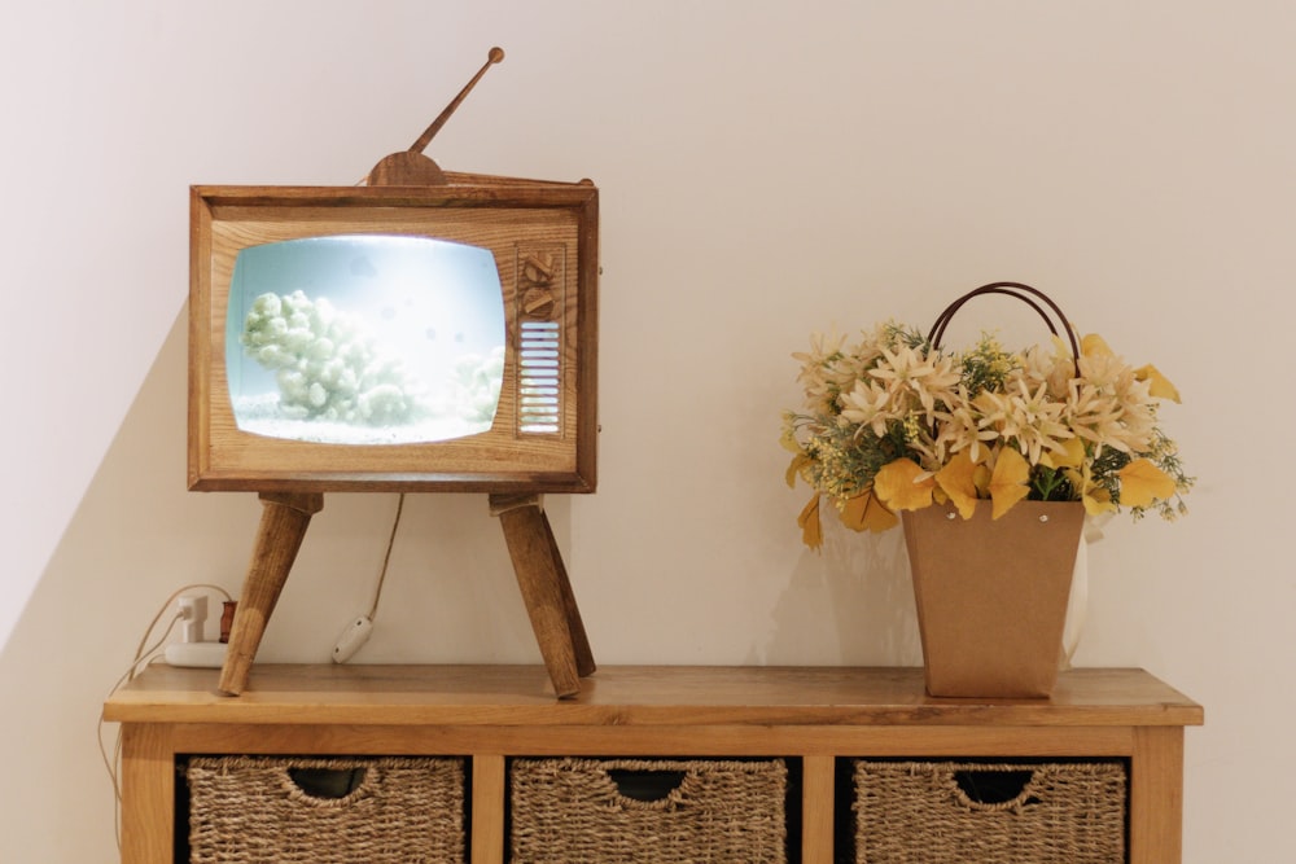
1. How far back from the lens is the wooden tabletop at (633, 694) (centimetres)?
That's 169.8 centimetres.
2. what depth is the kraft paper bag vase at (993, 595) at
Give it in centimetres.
The kraft paper bag vase at (993, 595) sits about 167.8 centimetres away.
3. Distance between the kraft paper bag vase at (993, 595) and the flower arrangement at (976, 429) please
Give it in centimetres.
17.1 centimetres or so.
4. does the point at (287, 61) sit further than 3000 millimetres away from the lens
nope
